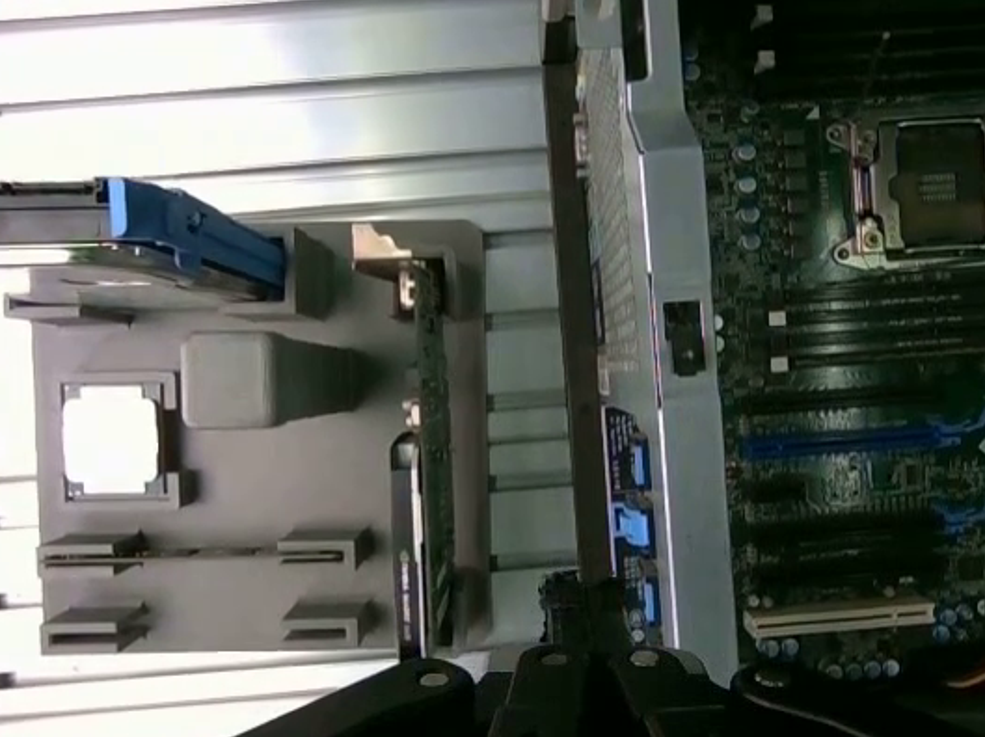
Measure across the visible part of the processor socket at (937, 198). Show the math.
Actual size ≈ 7.4 cm
Edge pixels: (933, 106), (941, 264)
Size in the image = √((941 - 933)² + (264 - 106)²) = 158 px
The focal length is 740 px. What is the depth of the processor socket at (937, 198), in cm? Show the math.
Depth = focal length × actual size / size in the image = 740 × 7.4 / 158 = 34.7 cm
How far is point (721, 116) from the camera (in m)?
0.338
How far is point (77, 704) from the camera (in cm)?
36.6
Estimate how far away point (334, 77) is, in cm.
35.7
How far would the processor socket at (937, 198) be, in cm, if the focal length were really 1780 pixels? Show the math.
Depth = focal length × actual size / size in the image = 1780 × 7.4 / 158 = 83.4 cm
